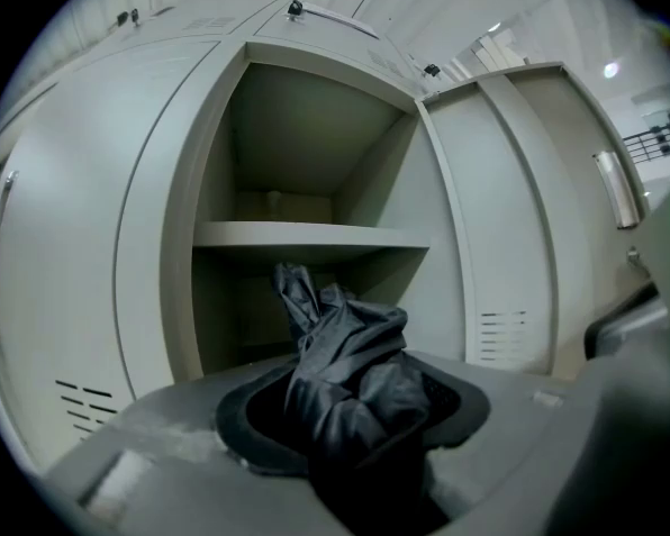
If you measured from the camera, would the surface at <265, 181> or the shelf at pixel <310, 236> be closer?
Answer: The shelf at pixel <310, 236> is closer to the camera.
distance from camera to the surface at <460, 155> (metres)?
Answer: Approximately 0.156 m.
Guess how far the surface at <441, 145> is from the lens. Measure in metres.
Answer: It's 0.162 m away.
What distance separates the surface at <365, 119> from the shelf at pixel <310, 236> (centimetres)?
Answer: Looks like 23.5 cm.
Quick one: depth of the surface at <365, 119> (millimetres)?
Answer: It's roughly 219 mm from the lens.
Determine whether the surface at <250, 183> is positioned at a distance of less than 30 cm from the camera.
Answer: No.
